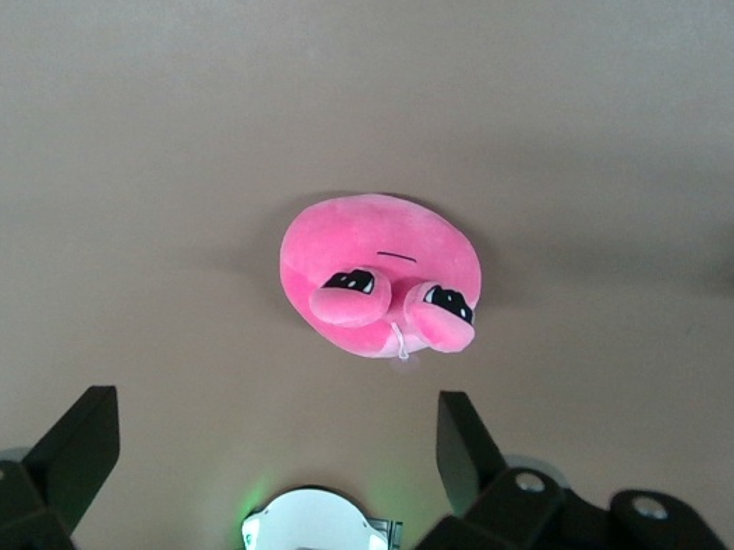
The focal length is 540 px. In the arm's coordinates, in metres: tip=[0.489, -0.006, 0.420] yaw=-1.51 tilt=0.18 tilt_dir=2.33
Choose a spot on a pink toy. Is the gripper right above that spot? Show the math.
Pink toy: pixel (384, 277)
Where the gripper would land: (351, 216)
Offset right in the picture ≈ 0.030 m
Offset up in the picture ≈ -0.036 m
Picture right, in the arm's axes = (cos(yaw), sin(yaw)) = (cos(-1.51), sin(-1.51)) = (0.061, -0.998)
Picture up, in the arm's axes = (-sin(yaw), cos(yaw)) = (0.998, 0.061)
Move = offset right × picture right + offset up × picture up = 0.030 × (0.061, -0.998) + (-0.036) × (0.998, 0.061) = (-0.034, -0.032) m
Target = tip + move = (0.489, -0.006) + (-0.034, -0.032) = (0.455, -0.038) m
Distance to move = √((-0.034)² + (-0.032)²) = 0.047 m
Lined up (within 0.02 m)? 0.047 ≥ 0.02, so no
